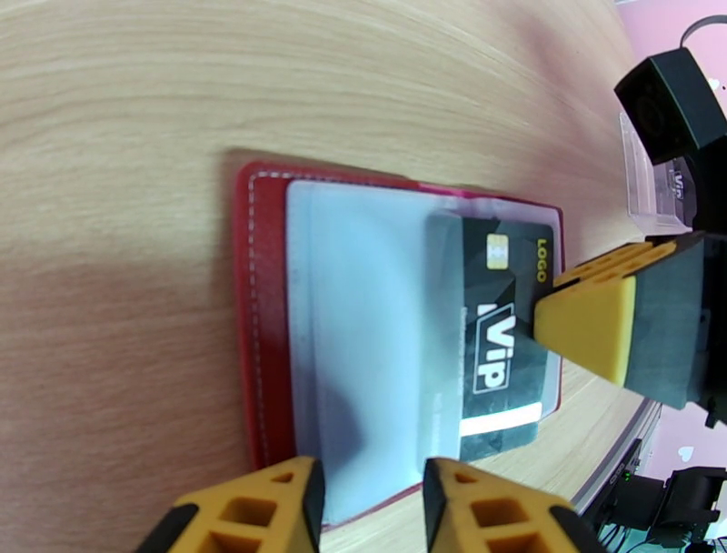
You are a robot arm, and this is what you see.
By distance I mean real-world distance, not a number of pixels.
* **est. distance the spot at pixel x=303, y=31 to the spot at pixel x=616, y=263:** 5.4 in.
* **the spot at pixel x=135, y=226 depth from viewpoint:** 2.8 in.
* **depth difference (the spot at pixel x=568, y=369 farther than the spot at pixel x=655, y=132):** 3.1 in.
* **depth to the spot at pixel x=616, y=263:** 4.9 in.
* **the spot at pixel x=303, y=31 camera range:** 3.6 in.
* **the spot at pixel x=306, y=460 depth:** 3.3 in.
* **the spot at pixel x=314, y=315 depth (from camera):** 3.5 in.
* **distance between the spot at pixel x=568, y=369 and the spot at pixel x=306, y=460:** 6.7 in.
